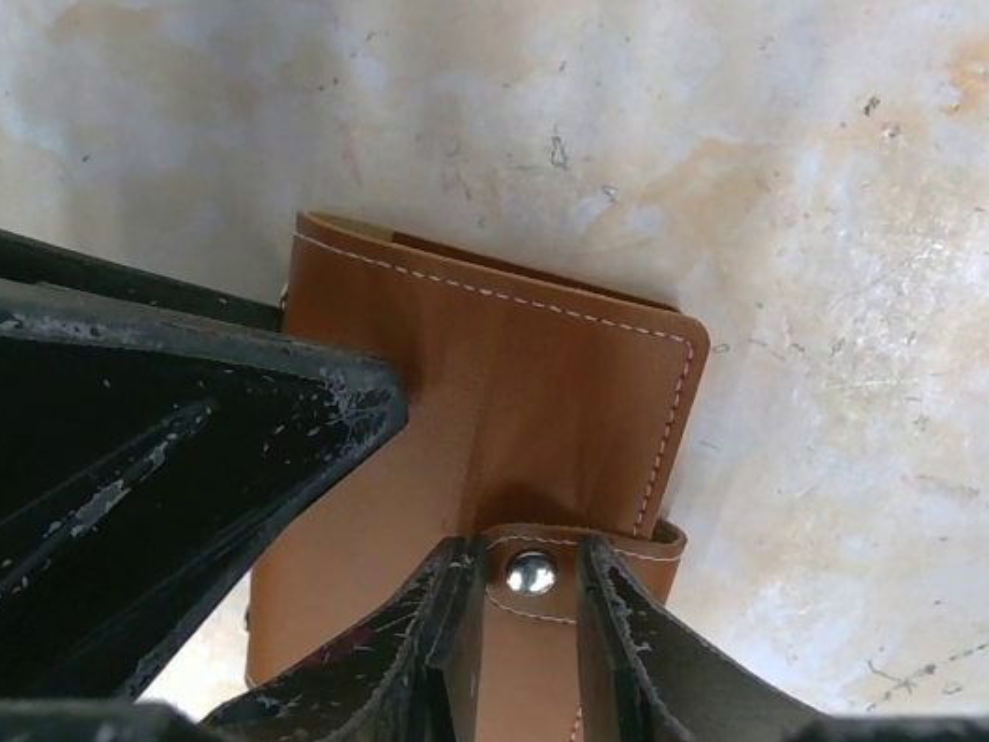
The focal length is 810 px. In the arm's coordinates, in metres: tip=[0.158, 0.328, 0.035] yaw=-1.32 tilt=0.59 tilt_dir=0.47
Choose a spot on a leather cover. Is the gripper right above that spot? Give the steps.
Leather cover: at (546, 367)
Where the gripper would land: (523, 549)
Gap right in the picture ~ 0.004 m
Gap up in the picture ~ 0.034 m
Picture right, in the arm's axes = (cos(yaw), sin(yaw)) = (cos(-1.32), sin(-1.32)) = (0.248, -0.969)
Picture up, in the arm's axes = (-sin(yaw), cos(yaw)) = (0.969, 0.248)
Move = gap right * picture right + gap up * picture up = 0.004 * (0.248, -0.969) + 0.034 * (0.969, 0.248) = (0.034, 0.005) m
Goal = tip + move = (0.158, 0.328) + (0.034, 0.005) = (0.192, 0.333) m
Distance to move = sqrt(0.034**2 + 0.005**2) = 0.034 m
Lined up (within 0.02 m)? 0.034 >= 0.02, so no
